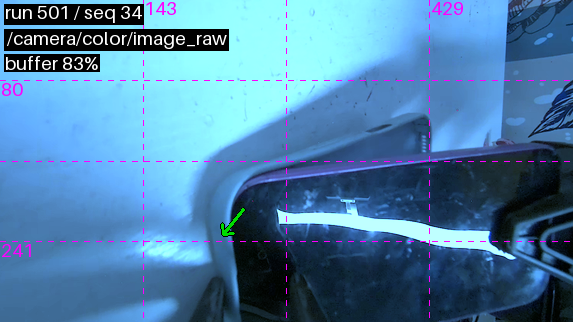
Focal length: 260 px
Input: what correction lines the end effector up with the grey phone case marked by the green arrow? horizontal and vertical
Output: Go 0.4 inches to the left and 0.8 inches up.
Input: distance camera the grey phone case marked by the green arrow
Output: 3.5 inches.
